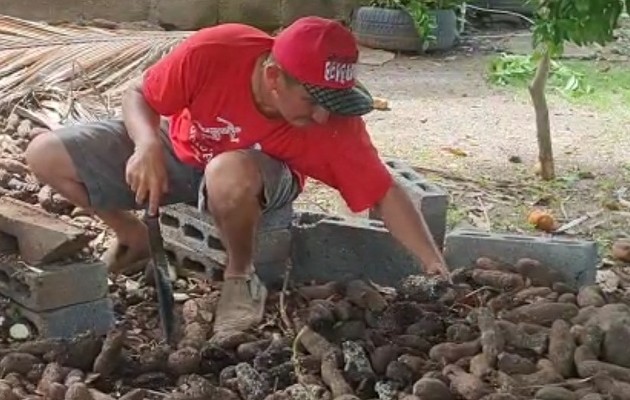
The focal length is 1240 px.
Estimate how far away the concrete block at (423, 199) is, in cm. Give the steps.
Endpoints: (369, 211), (444, 243)
Physical size ~ 25.1 cm
Size in pixels = sqrt((444 - 369)**2 + (243 - 211)**2) = 82 px
Depth = focal length * physical size / size in pixels = 1240 * 25.1 / 82 = 379.6 cm
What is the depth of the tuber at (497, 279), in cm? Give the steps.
Endpoints: (471, 274), (524, 284)
Physical size ~ 14.6 cm
Size in pixels = sqrt((524 - 471)**2 + (284 - 274)**2) = 54 px
Depth = focal length * physical size / size in pixels = 1240 * 14.6 / 54 = 335.3 cm
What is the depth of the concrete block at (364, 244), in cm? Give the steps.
Endpoints: (290, 257), (416, 260)
Physical size ~ 36.8 cm
Size in pixels = sqrt((416 - 290)**2 + (260 - 257)**2) = 126 px
Depth = focal length * physical size / size in pixels = 1240 * 36.8 / 126 = 362.2 cm
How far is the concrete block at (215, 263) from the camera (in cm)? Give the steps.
Endpoints: (167, 254), (284, 272)
Physical size ~ 34.6 cm
Size in pixels = sqrt((284 - 167)**2 + (272 - 254)**2) = 118 px
Depth = focal length * physical size / size in pixels = 1240 * 34.6 / 118 = 363.6 cm
